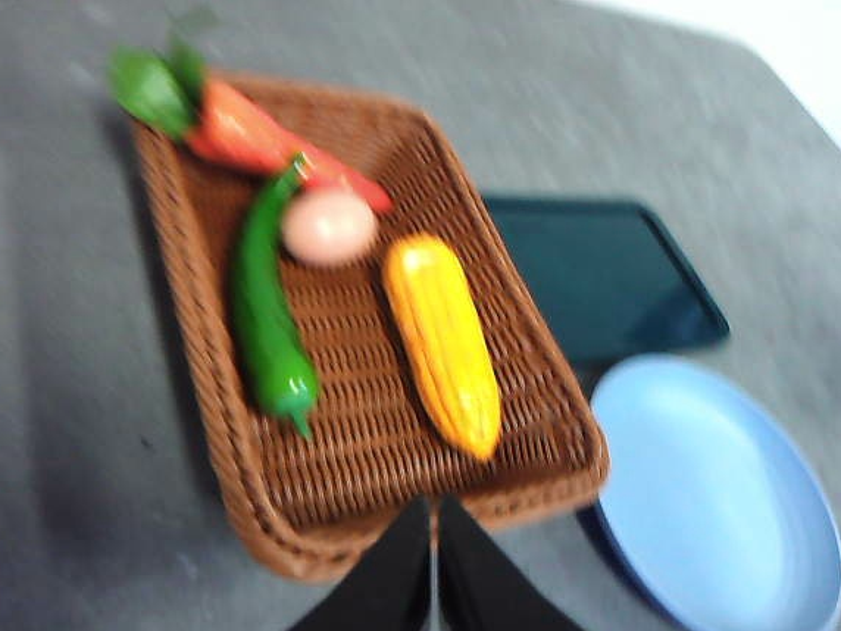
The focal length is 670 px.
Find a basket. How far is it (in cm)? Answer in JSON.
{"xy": [308, 505], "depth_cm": 32.0}
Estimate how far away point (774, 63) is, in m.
1.097
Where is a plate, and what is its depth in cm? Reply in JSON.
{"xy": [715, 512], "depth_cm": 44.9}
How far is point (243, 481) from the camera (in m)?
0.260
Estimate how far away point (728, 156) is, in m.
0.791
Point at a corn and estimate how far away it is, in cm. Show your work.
Pixel: (425, 278)
Endpoints: (410, 238), (482, 459)
Apparent span = sqrt((482 - 410)^2 + (459 - 238)^2) = 232 px
True span ≈ 13.4 cm
Distance = focal length * true span / apparent span = 670 * 13.4 / 232 = 38.7 cm
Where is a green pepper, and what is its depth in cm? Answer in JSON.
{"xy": [281, 372], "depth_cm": 31.3}
